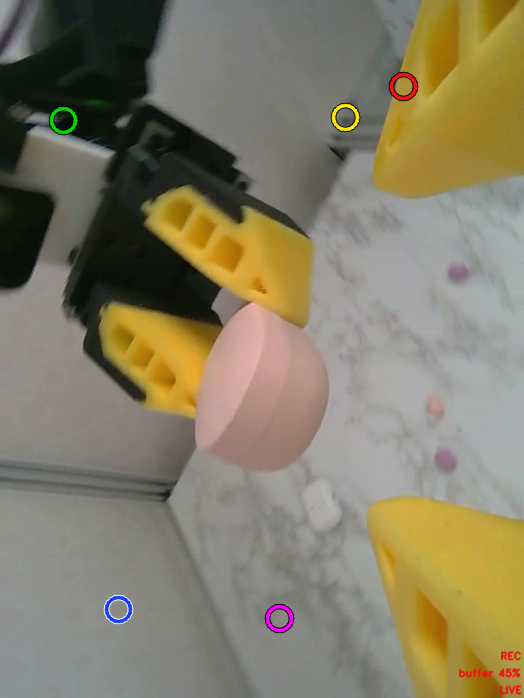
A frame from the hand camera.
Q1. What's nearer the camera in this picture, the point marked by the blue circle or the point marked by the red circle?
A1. point marked by the red circle

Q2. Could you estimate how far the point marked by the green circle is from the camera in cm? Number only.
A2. 21

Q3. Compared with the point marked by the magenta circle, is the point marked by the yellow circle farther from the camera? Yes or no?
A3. Yes.

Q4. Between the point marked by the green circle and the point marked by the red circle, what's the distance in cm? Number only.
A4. 20

